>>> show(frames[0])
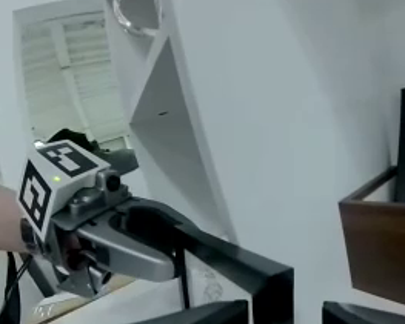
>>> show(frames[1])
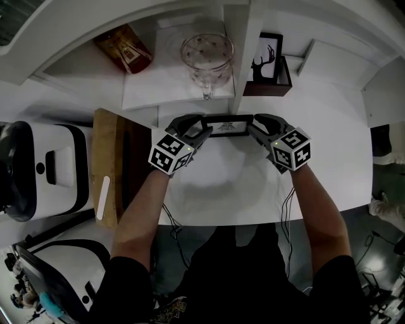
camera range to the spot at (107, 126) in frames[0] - 3.985 m
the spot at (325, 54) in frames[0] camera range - 0.177 m
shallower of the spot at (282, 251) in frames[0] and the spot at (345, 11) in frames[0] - The spot at (282, 251) in frames[0]
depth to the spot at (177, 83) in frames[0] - 0.245 m
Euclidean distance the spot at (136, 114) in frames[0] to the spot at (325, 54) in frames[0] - 0.242 m
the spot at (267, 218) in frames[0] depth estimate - 0.147 m
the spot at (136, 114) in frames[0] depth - 0.324 m
